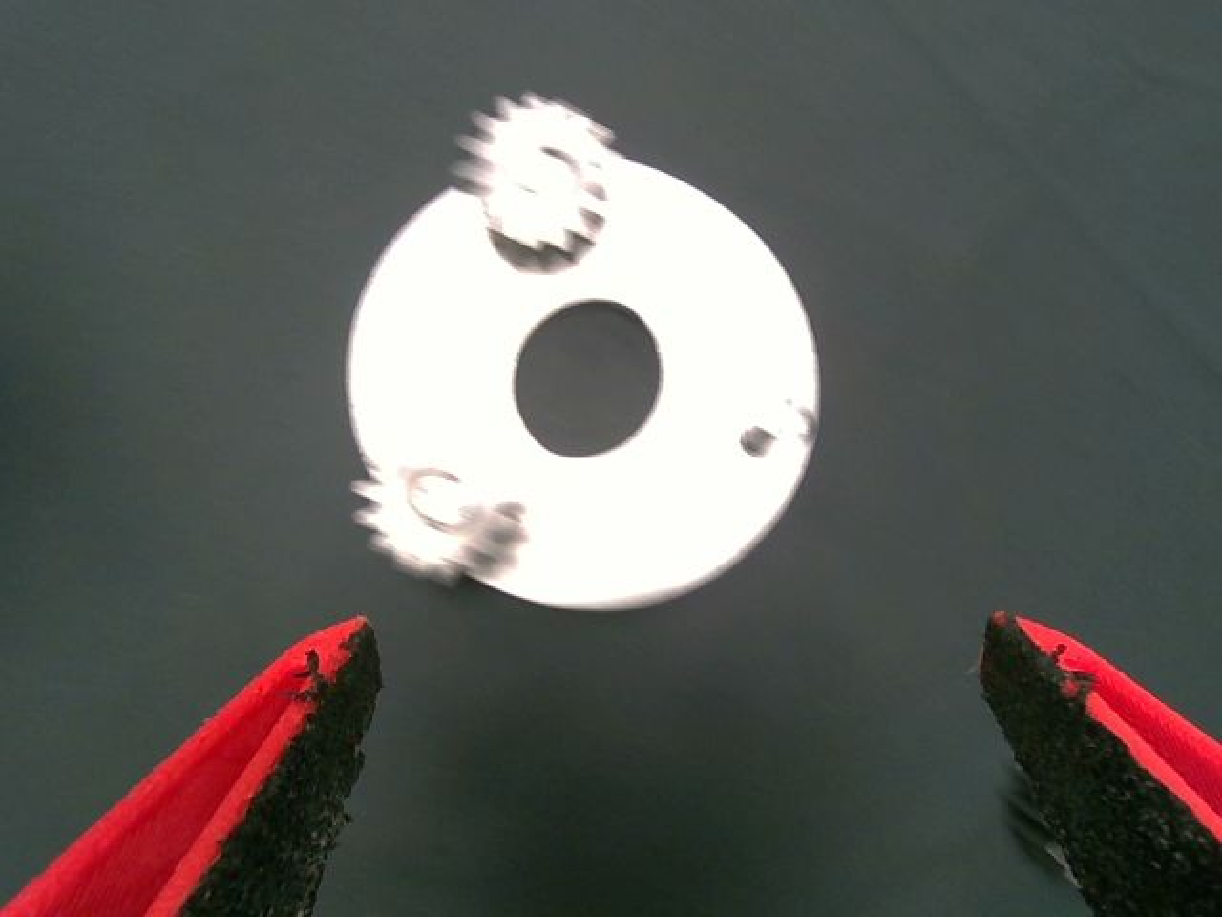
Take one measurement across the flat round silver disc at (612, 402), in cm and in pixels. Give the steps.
Real size ≈ 14.3 cm
Opposite edges: (426, 206), (750, 547)
Size in pixels = √((750 - 426)² + (547 - 206)²) = 470 px
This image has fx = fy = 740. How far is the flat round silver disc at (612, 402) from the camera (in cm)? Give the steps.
Depth = focal length · real size / size in pixels = 740 · 14.3 / 470 = 22.5 cm
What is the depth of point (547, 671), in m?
0.223
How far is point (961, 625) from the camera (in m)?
0.232
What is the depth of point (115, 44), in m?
0.225
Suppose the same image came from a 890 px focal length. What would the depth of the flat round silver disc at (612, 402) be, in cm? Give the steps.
Depth = focal length · real size / size in pixels = 890 · 14.3 / 470 = 27.1 cm
